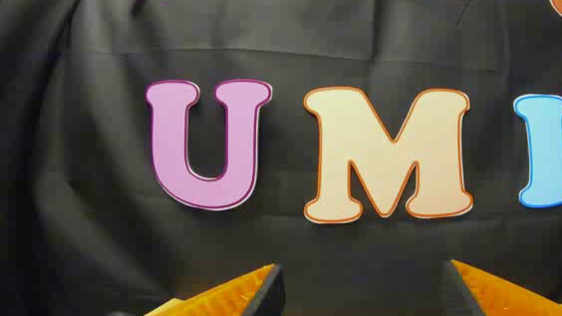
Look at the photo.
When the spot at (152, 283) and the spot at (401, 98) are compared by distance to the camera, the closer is the spot at (401, 98).
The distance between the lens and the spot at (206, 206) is 675 mm.
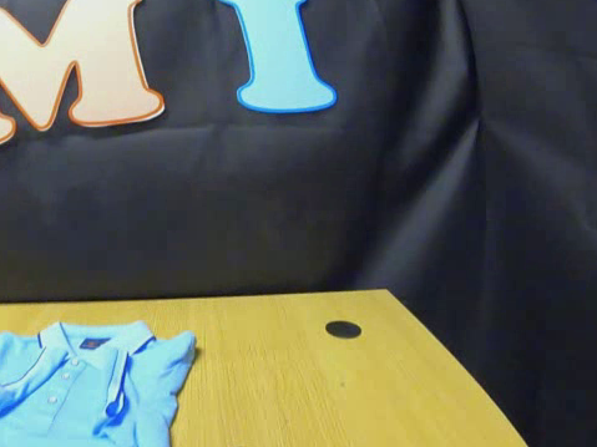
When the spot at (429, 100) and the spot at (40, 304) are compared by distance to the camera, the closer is the spot at (40, 304).
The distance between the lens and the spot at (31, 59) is 492 mm.
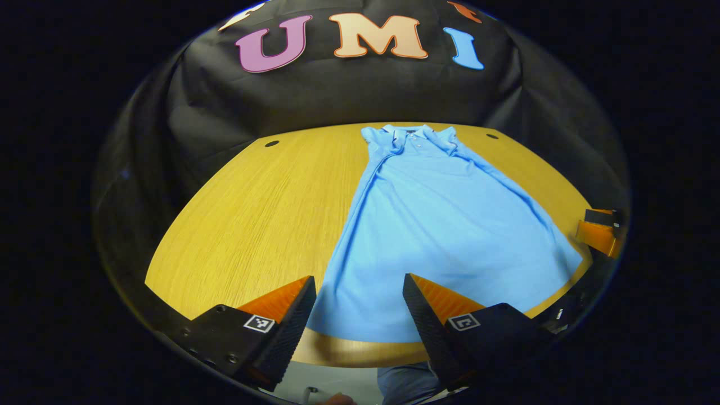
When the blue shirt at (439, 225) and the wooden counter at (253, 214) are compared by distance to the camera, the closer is the blue shirt.
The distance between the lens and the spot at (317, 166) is 368 mm.
